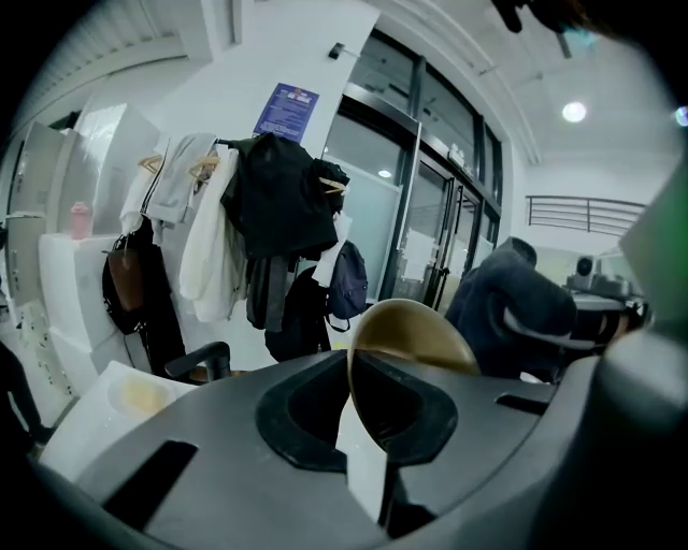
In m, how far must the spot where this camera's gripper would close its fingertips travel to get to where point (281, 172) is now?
0.632

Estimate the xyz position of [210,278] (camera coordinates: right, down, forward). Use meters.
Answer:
(-0.508, 0.026, 0.494)

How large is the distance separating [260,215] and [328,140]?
1.270 m

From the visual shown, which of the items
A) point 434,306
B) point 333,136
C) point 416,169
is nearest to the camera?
point 333,136

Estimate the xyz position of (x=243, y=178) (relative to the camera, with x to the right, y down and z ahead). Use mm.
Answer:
(-378, -337, 481)

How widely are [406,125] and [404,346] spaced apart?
2.112 metres

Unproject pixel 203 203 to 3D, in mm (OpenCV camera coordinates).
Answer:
(-504, -239, 432)

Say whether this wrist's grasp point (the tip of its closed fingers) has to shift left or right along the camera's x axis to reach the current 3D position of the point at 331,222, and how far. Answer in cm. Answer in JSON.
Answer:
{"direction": "left", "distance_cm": 7.1}

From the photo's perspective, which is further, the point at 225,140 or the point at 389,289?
the point at 389,289

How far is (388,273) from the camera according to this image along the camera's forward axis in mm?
1589

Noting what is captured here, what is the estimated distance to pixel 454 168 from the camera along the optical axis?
1701 mm

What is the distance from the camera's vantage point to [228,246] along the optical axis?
582mm

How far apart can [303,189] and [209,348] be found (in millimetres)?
579

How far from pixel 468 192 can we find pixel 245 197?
2.768 m

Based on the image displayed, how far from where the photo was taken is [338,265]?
729mm

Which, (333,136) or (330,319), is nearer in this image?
(330,319)

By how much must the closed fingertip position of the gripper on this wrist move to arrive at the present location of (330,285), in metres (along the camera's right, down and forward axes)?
(-0.087, 0.008, 0.619)

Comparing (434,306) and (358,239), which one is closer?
(358,239)

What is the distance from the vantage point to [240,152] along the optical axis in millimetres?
492

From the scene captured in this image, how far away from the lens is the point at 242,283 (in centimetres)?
78.0

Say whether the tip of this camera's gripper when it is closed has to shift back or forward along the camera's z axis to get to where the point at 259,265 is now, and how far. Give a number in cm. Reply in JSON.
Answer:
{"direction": "forward", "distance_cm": 49.6}

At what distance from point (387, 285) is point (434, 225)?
3.325ft

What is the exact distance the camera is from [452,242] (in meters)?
1.955

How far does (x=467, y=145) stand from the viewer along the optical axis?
1966 mm

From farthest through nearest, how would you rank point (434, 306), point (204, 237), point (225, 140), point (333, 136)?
1. point (434, 306)
2. point (333, 136)
3. point (225, 140)
4. point (204, 237)

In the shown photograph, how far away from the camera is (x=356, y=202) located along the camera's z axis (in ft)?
4.634

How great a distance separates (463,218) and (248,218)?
2635 mm
